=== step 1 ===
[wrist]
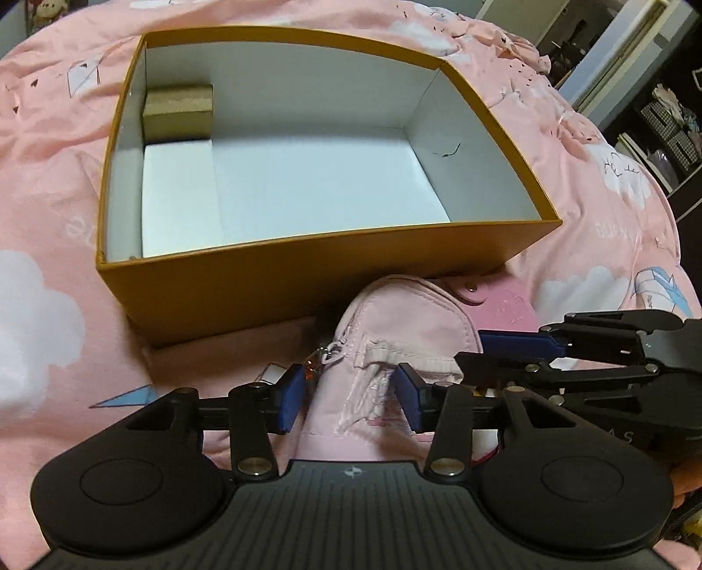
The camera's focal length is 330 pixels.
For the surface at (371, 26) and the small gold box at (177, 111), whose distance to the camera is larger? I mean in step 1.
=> the surface at (371, 26)
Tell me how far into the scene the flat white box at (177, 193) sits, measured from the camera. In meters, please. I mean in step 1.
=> 0.205 m
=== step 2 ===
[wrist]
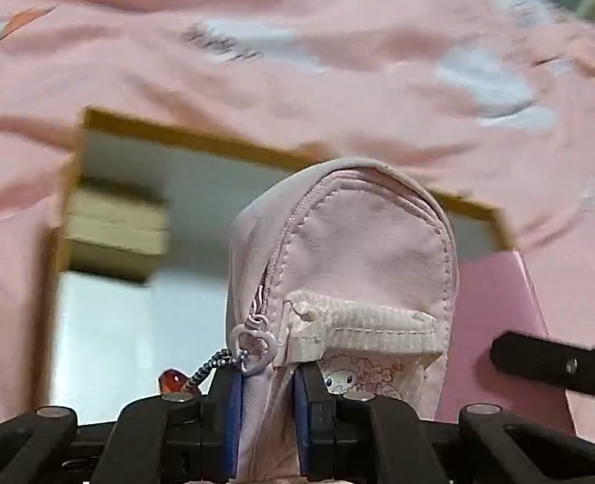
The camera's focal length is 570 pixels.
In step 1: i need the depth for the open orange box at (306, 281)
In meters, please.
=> 0.162 m
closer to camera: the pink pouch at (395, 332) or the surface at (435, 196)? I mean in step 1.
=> the pink pouch at (395, 332)
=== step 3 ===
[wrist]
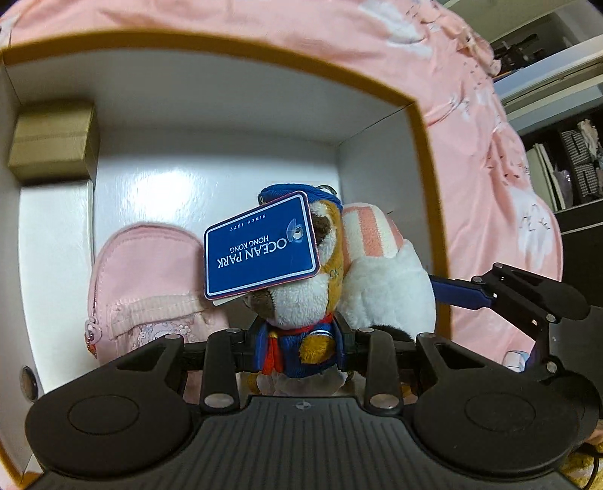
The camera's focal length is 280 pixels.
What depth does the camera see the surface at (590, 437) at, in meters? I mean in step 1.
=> 0.056 m
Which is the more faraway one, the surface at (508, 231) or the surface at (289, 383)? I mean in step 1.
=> the surface at (508, 231)
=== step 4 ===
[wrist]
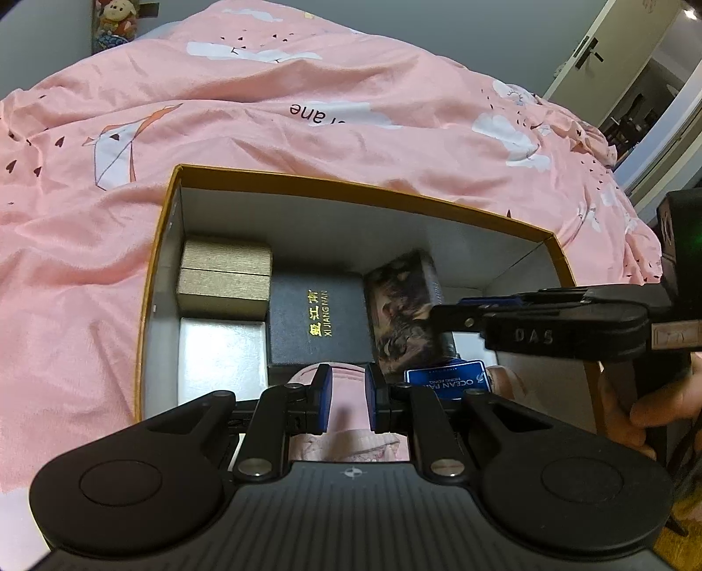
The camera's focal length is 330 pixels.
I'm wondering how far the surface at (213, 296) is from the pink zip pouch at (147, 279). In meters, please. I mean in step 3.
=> 0.049 m
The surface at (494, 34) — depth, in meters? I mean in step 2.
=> 0.841 m
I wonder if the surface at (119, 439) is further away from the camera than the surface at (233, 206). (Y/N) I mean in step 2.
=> N
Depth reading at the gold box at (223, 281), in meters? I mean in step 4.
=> 0.187 m
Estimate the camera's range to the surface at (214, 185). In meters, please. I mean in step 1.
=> 0.220 m
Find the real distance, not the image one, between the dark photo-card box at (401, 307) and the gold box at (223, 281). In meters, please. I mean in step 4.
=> 0.132 m
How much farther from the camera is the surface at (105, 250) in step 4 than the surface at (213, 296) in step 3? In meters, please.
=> 0.074 m
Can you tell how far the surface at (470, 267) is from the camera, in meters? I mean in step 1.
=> 0.235 m
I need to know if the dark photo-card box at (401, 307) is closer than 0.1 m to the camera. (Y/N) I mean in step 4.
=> N
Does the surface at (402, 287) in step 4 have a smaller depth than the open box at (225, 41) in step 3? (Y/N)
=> N
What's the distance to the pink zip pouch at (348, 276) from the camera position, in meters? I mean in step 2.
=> 0.160 m
